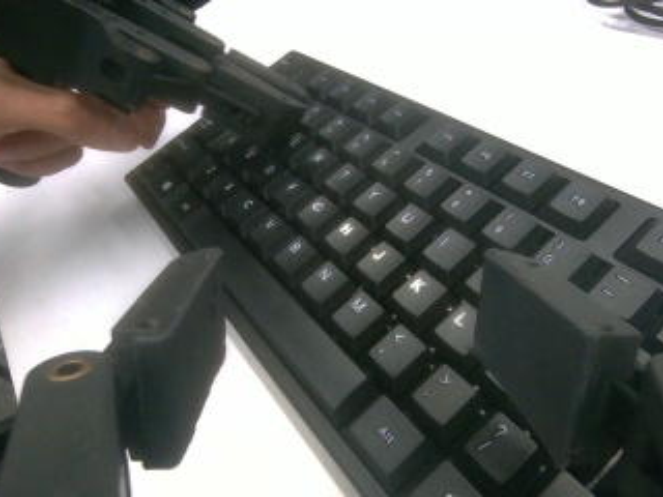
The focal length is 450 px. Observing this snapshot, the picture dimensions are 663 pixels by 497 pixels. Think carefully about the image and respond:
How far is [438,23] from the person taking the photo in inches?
10.89

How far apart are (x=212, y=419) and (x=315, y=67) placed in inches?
7.50

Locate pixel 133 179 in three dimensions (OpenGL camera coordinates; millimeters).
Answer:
(-110, 39, -245)

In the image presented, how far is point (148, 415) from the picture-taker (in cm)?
6.6

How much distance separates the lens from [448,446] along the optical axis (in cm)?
12.2

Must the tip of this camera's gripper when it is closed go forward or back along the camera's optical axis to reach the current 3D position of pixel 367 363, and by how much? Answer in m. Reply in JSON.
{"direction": "forward", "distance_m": 0.029}

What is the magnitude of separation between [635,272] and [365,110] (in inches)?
5.05

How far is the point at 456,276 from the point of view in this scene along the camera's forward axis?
0.496 feet

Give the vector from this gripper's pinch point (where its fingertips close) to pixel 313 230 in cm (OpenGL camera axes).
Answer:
(-1.0, 1.6, -6.6)

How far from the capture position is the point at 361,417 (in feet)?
0.426

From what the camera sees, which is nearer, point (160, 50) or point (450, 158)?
point (160, 50)

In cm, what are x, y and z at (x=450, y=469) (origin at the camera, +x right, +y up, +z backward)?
(3.0, -5.6, -11.6)

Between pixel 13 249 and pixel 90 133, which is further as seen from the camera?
pixel 13 249

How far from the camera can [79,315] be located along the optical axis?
0.692 feet

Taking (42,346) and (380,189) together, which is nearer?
(380,189)

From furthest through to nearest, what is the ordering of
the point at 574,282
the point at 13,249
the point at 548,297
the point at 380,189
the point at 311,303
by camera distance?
the point at 13,249
the point at 380,189
the point at 311,303
the point at 574,282
the point at 548,297

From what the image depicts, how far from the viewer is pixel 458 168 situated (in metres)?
0.180

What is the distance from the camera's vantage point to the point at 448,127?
19.1 centimetres

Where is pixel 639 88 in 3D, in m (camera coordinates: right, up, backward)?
(0.135, 0.070, -0.203)

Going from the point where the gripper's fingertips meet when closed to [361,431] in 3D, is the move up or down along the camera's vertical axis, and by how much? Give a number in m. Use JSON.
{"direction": "down", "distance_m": 0.043}

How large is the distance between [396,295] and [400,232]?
26mm

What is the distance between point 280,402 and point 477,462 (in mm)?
69

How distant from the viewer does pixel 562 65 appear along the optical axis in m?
0.224

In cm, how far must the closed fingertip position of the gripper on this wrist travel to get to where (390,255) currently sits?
5.2

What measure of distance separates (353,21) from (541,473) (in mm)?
287

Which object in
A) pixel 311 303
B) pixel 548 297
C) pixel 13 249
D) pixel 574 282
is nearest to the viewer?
pixel 548 297

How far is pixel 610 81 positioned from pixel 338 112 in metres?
0.124
